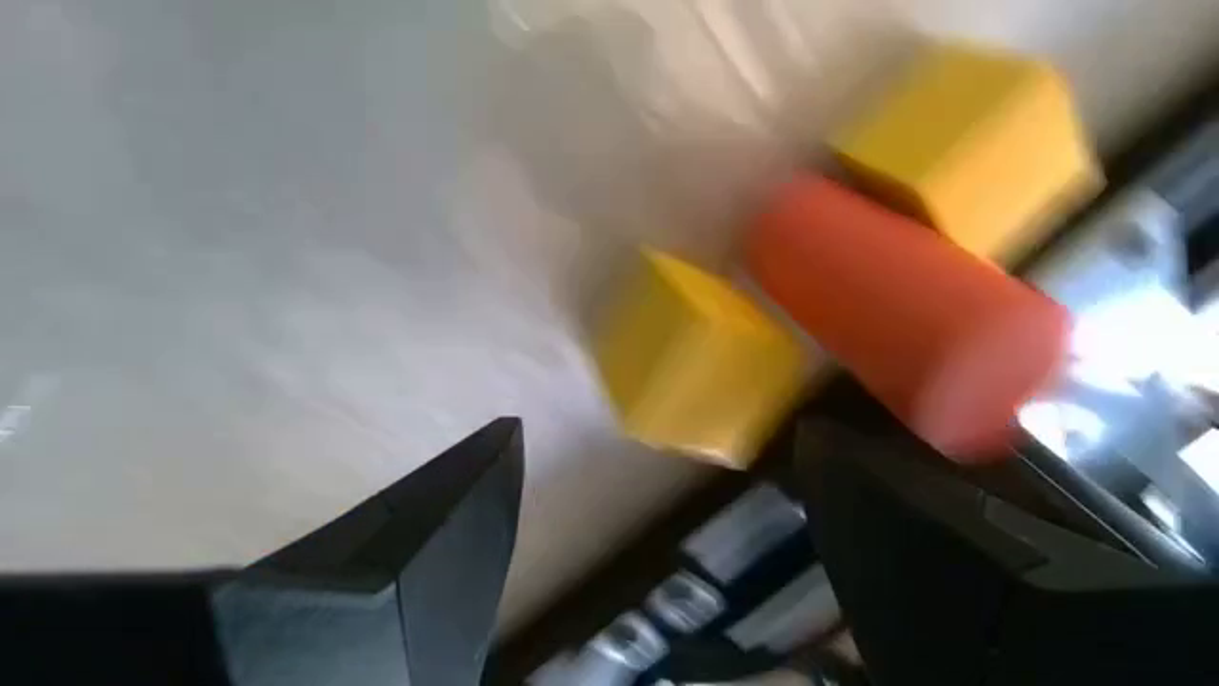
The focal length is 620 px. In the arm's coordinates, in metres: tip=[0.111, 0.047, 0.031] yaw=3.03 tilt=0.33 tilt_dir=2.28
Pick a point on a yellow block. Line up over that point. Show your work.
Yellow block: at (696, 363)
Going straight down, the gripper lands at: (621, 363)
Gap right in the picture ~ 0.012 m
Gap up in the picture ~ 0.005 m
Picture right, in the arm's axes = (cos(yaw), sin(yaw)) = (cos(3.03), sin(3.03)) = (-0.994, 0.111)
Picture up, in the arm's axes = (-sin(yaw), cos(yaw)) = (-0.111, -0.994)
Move = gap right * picture right + gap up * picture up = 0.012 * (-0.994, 0.111) + 0.005 * (-0.111, -0.994) = (-0.012, -0.004) m
Target = tip + move = (0.111, 0.047) + (-0.012, -0.004) = (0.099, 0.043) m
Distance to move = sqrt((-0.012)**2 + (-0.004)**2) = 0.013 m
Already lined up (within 0.02 m)? 0.013 < 0.02, so yes
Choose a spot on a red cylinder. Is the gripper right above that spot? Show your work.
Red cylinder: at (905, 313)
Going straight down, the gripper lands at: (621, 363)
Gap right in the picture ~ 0.044 m
Gap up in the picture ~ 0.021 m
Picture right, in the arm's axes = (cos(yaw), sin(yaw)) = (cos(3.03), sin(3.03)) = (-0.994, 0.111)
Picture up, in the arm's axes = (-sin(yaw), cos(yaw)) = (-0.111, -0.994)
Move = gap right * picture right + gap up * picture up = 0.044 * (-0.994, 0.111) + 0.021 * (-0.111, -0.994) = (-0.046, -0.016) m
Target = tip + move = (0.111, 0.047) + (-0.046, -0.016) = (0.065, 0.031) m
Distance to move = sqrt((-0.046)**2 + (-0.016)**2) = 0.049 m
Lined up (within 0.02 m)? 0.049 >= 0.02, so no
